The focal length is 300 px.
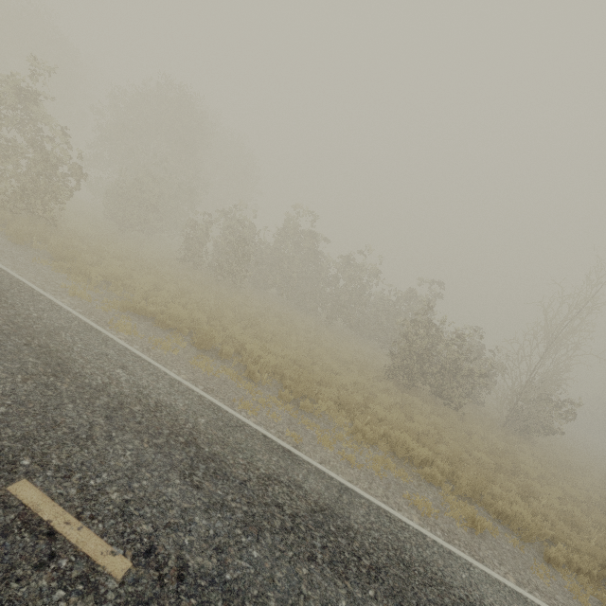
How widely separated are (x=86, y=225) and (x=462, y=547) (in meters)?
20.6

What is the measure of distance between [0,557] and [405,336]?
16.1m

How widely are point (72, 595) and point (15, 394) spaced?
2.89 metres

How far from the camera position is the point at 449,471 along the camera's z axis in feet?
28.9

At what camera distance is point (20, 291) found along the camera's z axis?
708 cm

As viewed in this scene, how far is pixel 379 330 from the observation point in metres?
25.3

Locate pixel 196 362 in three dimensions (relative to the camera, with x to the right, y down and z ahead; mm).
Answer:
(-2881, 1601, 8195)

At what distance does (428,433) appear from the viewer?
12.2m

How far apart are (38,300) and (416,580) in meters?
9.26

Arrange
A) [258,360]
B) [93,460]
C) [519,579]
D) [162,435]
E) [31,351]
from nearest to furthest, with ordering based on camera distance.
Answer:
[93,460], [162,435], [31,351], [519,579], [258,360]

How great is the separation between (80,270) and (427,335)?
51.3 ft

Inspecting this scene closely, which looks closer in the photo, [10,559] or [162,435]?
[10,559]

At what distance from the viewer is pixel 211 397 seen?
6.75 meters

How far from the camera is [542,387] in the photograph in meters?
17.8

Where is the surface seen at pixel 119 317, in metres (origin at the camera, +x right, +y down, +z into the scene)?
(-5.26, 0.42, 8.70)

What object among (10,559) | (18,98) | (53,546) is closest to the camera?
(10,559)

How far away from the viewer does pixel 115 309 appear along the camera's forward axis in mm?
9055

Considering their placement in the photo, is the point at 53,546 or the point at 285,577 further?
the point at 285,577

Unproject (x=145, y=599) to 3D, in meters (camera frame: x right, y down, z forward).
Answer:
(-1.44, 2.71, 2.77)

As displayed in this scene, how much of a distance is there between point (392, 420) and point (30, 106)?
696 inches

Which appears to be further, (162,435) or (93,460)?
(162,435)

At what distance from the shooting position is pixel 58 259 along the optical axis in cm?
1073
